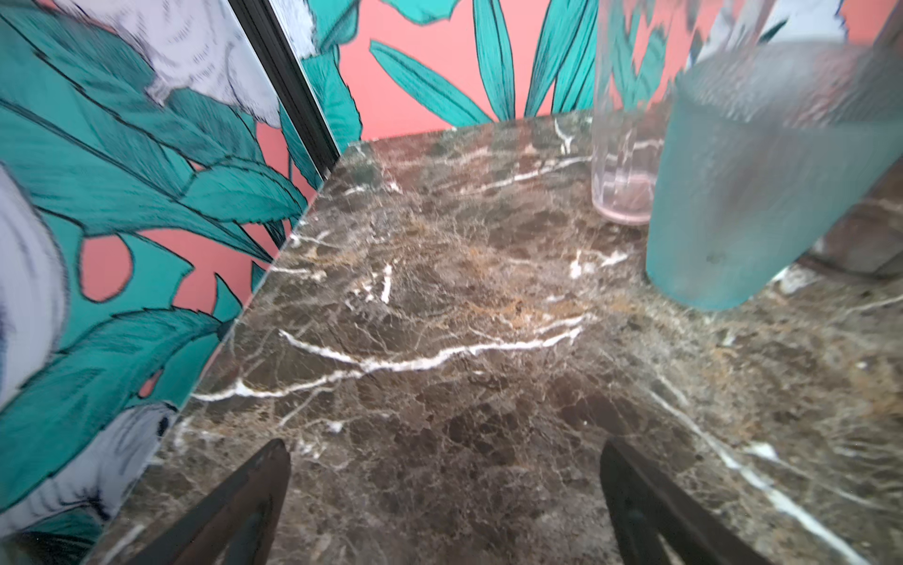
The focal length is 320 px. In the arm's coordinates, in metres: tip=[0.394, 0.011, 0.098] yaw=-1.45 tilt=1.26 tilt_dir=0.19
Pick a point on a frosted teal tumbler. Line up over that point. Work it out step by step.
Frosted teal tumbler: pixel (747, 196)
Where the gripper would land: (477, 513)
Offset right in the picture ≈ 0.132 m
Offset up in the picture ≈ 0.084 m
Picture right, in the arm's axes = (cos(yaw), sin(yaw)) = (cos(-1.45), sin(-1.45)) = (0.121, -0.993)
Picture up, in the arm's axes = (-sin(yaw), cos(yaw)) = (0.993, 0.121)
Move = offset right × picture right + offset up × picture up = 0.132 × (0.121, -0.993) + 0.084 × (0.993, 0.121) = (0.099, -0.121) m
New position = tip + move = (0.394, 0.011) + (0.099, -0.121) = (0.493, -0.110) m
Length of the move = √(0.099² + (-0.121)²) = 0.156 m
Lined up before the move (within 0.02 m)? 0.156 ≥ 0.02, so no
